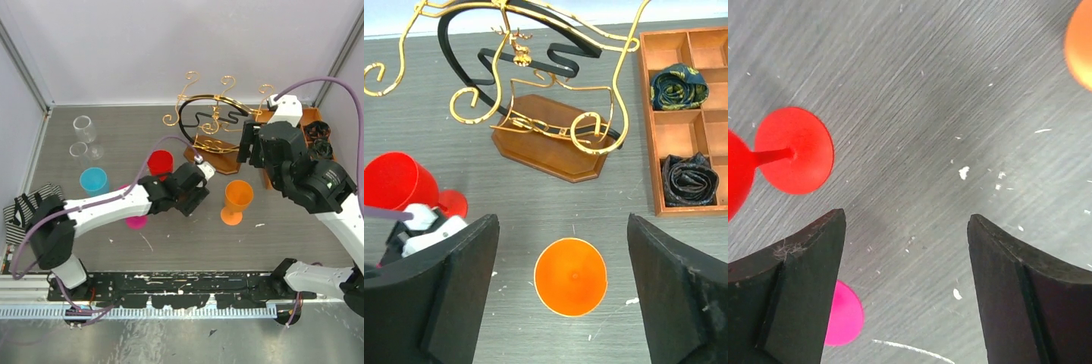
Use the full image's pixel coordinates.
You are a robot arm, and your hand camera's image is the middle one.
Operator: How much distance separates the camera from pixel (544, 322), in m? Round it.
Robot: 0.47 meters
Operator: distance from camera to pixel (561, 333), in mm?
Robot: 461 millimeters
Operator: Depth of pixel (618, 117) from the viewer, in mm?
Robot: 559 millimeters
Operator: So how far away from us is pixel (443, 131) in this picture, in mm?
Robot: 603 millimeters
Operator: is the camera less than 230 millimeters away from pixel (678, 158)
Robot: No
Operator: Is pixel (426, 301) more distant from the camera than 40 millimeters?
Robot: Yes
